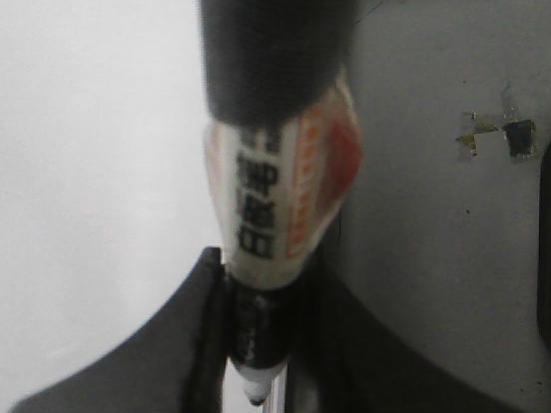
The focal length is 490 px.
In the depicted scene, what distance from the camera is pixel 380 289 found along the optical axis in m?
1.029

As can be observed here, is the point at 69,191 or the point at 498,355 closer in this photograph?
the point at 69,191

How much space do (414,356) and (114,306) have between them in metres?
0.263

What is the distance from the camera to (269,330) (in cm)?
10.0

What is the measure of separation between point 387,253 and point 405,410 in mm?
1000

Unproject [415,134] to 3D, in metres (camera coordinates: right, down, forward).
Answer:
(0.298, -0.154, 1.043)

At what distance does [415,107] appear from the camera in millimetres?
1053

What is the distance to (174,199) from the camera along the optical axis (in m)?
0.323

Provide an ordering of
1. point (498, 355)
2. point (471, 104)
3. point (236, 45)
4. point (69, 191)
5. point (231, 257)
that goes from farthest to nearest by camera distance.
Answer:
1. point (471, 104)
2. point (498, 355)
3. point (69, 191)
4. point (231, 257)
5. point (236, 45)

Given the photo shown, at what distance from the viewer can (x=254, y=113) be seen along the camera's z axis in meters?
0.068

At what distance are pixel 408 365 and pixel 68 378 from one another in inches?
1.86

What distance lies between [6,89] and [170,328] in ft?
0.815

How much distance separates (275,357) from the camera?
10.5cm

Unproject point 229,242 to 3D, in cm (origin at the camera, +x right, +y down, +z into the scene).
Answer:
(-0.9, 0.7, 9.1)

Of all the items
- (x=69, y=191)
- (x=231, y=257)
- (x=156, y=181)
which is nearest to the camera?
(x=231, y=257)

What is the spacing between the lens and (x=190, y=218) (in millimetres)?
330

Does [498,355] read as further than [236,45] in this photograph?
Yes

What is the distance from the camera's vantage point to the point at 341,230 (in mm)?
1086

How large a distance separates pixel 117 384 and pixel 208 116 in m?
0.281

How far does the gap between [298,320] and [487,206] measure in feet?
3.135

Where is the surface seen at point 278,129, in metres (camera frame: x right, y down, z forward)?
(0.001, -0.011, 0.069)

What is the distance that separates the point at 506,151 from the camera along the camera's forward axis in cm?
96.4
